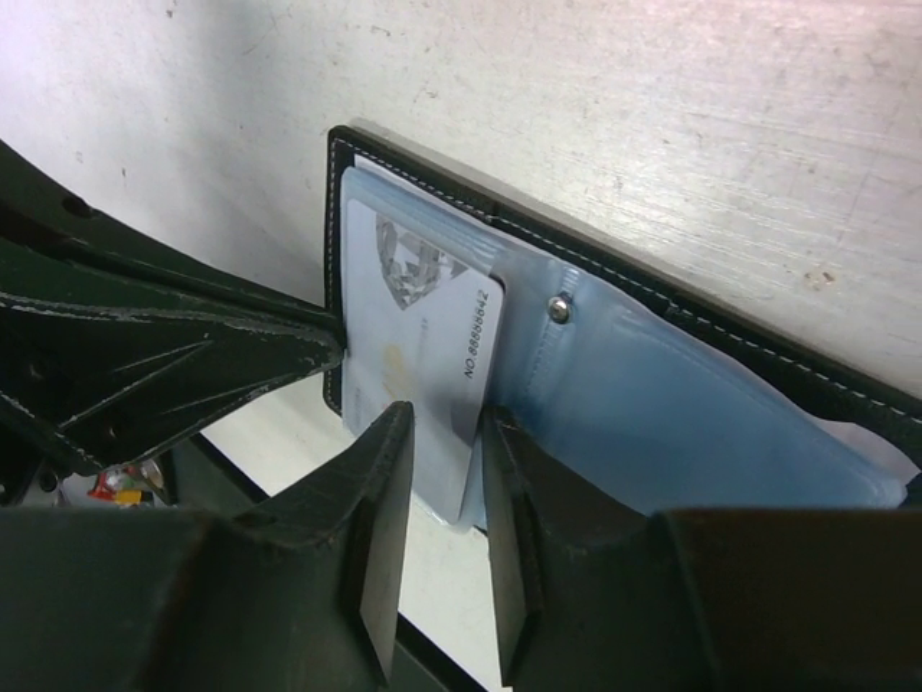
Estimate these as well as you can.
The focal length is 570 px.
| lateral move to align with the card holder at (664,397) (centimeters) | right 4 |
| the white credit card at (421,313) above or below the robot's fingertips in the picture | above |
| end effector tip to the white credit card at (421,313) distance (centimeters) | 3 |
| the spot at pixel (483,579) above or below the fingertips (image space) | below |
